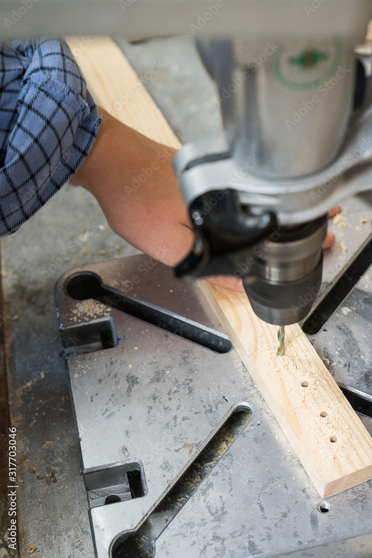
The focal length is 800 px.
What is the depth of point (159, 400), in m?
0.566
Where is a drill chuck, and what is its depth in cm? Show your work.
Location: (287, 273)
Opposite edges: (266, 321), (322, 217)
Size in pixels = sqrt((322 - 266)^2 + (321 - 217)^2) = 118 px
Actual size ≈ 6.5 cm
Distance from the camera = focal length * actual size / size in pixels = 800 * 6.5 / 118 = 44.1 cm
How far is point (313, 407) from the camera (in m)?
0.543
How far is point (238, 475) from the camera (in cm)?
52.7
